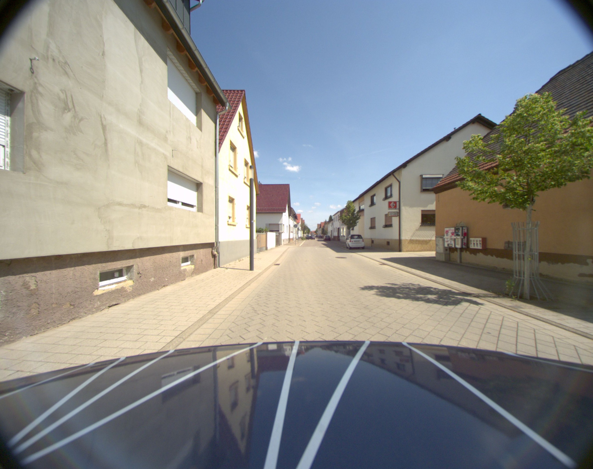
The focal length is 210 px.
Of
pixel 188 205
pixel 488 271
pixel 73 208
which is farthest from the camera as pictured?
pixel 488 271

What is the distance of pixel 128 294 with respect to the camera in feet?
15.1

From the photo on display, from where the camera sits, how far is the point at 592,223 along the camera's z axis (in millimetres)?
5701

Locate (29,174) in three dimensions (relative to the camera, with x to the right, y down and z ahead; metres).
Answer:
(-3.69, -0.85, 2.87)

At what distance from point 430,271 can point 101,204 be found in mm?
10922

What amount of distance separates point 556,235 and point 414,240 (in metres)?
10.8

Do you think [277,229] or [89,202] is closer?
[89,202]

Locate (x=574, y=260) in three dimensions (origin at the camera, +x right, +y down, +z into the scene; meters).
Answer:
(8.15, 0.69, 6.13)

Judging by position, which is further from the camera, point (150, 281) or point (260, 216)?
point (260, 216)

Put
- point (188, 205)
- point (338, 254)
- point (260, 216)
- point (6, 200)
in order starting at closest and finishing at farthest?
point (6, 200) < point (188, 205) < point (338, 254) < point (260, 216)

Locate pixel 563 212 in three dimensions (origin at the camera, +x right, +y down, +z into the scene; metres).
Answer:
(8.13, -0.74, 6.37)

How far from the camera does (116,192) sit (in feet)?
13.7

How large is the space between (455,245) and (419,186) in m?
8.23

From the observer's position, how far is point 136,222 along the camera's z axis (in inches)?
184

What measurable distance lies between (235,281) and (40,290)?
4.65 metres

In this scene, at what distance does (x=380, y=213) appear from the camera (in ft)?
73.7

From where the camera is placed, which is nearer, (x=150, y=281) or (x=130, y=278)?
(x=130, y=278)

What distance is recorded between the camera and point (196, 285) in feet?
21.9

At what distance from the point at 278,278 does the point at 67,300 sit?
5629 millimetres

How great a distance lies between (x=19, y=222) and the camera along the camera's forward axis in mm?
2774

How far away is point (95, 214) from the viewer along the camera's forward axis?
377cm

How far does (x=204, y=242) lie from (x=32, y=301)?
481 centimetres

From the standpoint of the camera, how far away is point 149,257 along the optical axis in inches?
208
